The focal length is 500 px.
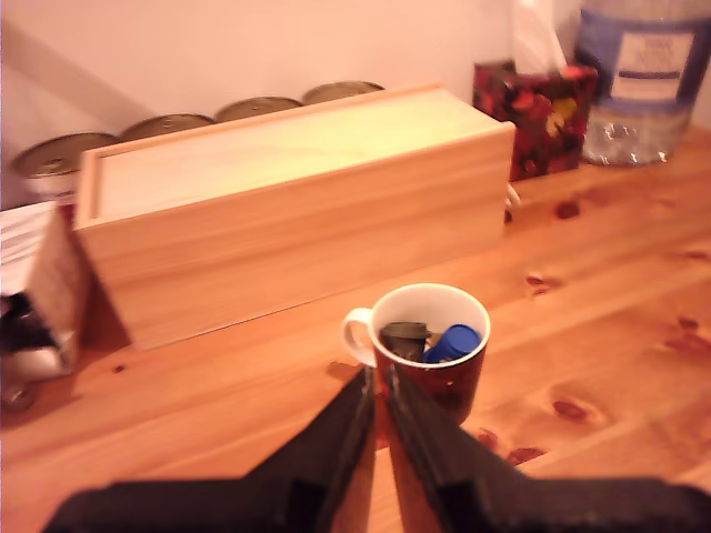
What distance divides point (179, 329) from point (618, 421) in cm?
36.1

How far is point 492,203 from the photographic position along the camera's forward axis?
506 mm

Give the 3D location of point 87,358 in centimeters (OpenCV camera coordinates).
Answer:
(-24.1, 7.8, 44.8)

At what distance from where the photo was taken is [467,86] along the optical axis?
690 mm

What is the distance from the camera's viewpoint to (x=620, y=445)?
0.34 meters

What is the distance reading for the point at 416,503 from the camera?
0.287 feet

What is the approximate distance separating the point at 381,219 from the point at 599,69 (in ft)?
1.19

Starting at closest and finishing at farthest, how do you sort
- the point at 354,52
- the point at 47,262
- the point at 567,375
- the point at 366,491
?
the point at 366,491 < the point at 567,375 < the point at 47,262 < the point at 354,52

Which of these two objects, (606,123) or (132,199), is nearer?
(132,199)

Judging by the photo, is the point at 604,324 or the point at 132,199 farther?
the point at 604,324

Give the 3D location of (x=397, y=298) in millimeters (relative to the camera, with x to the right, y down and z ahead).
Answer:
(28, 20, 369)

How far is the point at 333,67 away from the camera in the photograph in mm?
619

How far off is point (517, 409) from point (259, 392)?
200mm

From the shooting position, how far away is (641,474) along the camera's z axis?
1.073 ft

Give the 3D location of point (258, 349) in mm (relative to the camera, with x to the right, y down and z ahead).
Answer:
(-89, 69, 443)

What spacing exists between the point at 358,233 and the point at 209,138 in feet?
0.58

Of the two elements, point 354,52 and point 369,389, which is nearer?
point 369,389

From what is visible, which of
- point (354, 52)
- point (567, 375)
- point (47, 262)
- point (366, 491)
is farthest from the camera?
point (354, 52)

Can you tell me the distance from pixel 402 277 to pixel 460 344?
0.19 meters

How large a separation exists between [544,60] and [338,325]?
0.40 metres

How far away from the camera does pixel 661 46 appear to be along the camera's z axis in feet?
1.85

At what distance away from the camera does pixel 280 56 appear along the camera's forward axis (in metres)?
0.59

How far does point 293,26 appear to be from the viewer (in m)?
0.58
